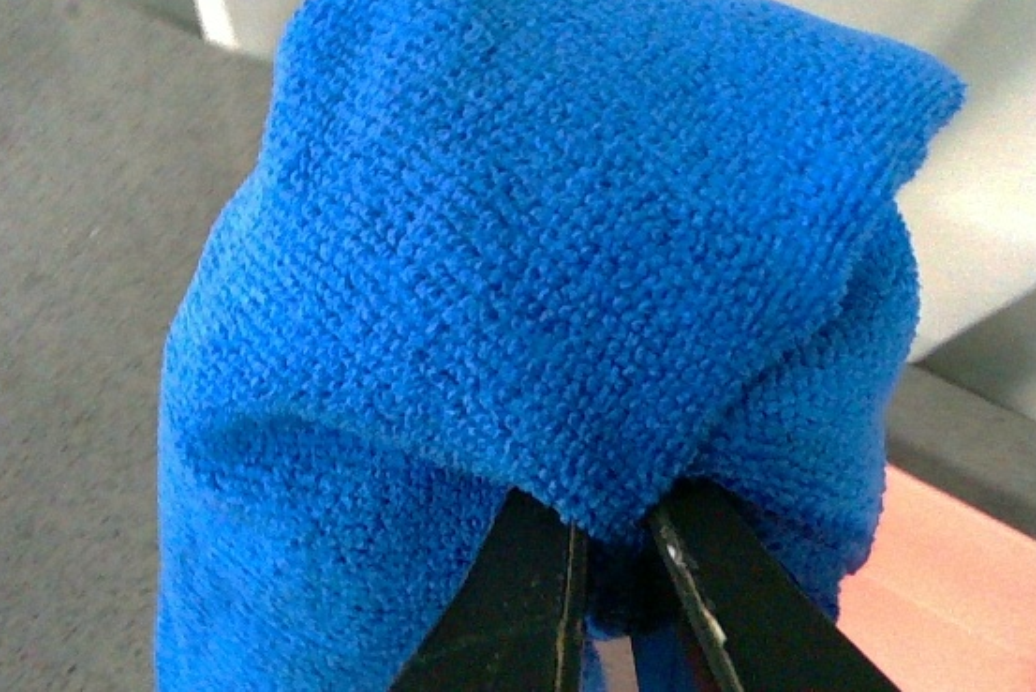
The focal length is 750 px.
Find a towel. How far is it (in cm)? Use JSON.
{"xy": [555, 263], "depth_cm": 7.7}
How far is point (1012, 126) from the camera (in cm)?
31.9
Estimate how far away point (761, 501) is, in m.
0.081
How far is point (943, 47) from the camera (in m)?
0.318
